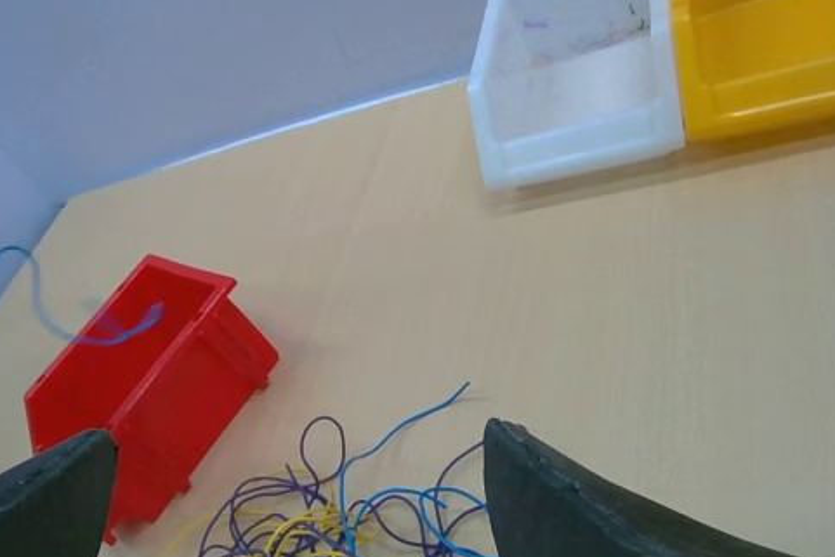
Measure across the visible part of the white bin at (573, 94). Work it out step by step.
Physical size ≈ 12.1 cm
Edges: (473, 66), (672, 49)
Size in pixels = sqrt((672 - 473)^2 + (66 - 49)^2) = 200 px
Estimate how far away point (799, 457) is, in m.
0.286
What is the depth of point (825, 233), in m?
0.343
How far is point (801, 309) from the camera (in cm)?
32.5
